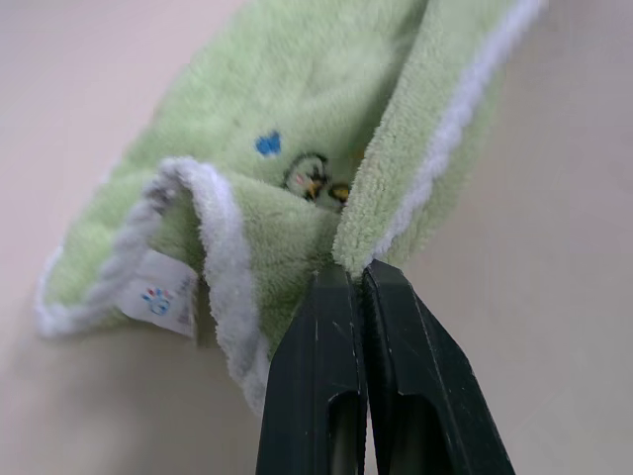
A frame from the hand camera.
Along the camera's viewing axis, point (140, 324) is 14 centimetres out.
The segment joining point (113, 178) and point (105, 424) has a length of 9 centimetres.
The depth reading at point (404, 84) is 10 centimetres.
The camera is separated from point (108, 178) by 16 centimetres.
